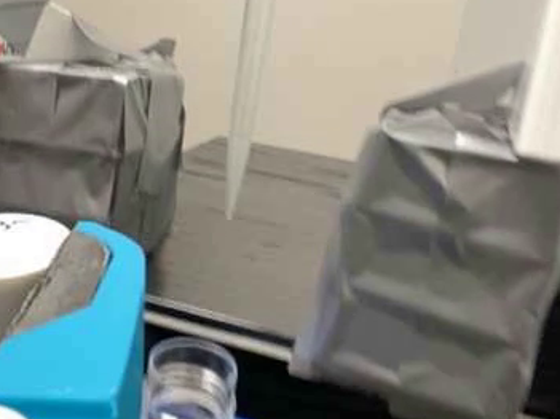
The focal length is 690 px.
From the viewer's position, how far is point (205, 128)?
2.973 feet

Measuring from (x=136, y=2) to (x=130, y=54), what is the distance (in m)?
0.545

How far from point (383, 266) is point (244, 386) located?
124mm

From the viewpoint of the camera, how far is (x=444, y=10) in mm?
791

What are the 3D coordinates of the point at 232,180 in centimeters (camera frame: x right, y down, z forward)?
(-2.1, -1.3, 30.6)

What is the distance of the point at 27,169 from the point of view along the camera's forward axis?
357 millimetres

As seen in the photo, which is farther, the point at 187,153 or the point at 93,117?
the point at 187,153

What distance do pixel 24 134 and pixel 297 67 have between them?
0.540 metres

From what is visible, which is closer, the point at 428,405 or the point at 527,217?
the point at 527,217

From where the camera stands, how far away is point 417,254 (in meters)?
0.296

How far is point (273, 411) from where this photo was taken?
15.04 inches

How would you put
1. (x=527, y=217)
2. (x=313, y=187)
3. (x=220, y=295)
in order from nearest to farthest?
1. (x=527, y=217)
2. (x=220, y=295)
3. (x=313, y=187)

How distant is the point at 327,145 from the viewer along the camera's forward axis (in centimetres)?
86.3

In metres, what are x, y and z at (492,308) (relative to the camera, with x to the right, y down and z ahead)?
(0.084, 0.039, 0.295)

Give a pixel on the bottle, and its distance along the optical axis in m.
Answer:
[192,399], 0.259 m

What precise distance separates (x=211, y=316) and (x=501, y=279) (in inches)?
5.65

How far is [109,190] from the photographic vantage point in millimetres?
350

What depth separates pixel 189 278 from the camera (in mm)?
402
